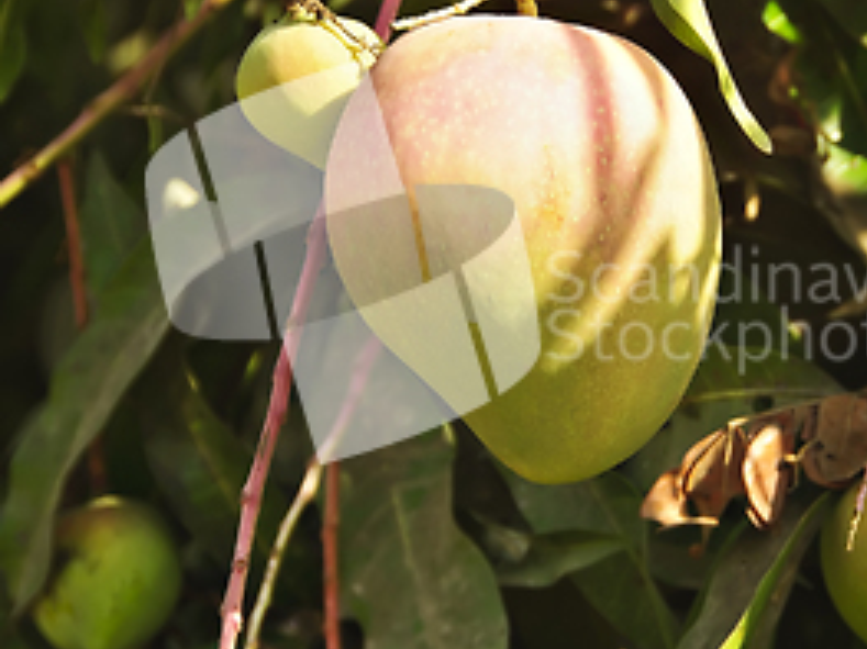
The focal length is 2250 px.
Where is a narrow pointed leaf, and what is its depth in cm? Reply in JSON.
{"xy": [430, 634], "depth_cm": 59.6}
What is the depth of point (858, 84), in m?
0.628
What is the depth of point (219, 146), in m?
0.600
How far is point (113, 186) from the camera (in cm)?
69.4
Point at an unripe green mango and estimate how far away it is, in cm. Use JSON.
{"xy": [571, 215], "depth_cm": 44.4}
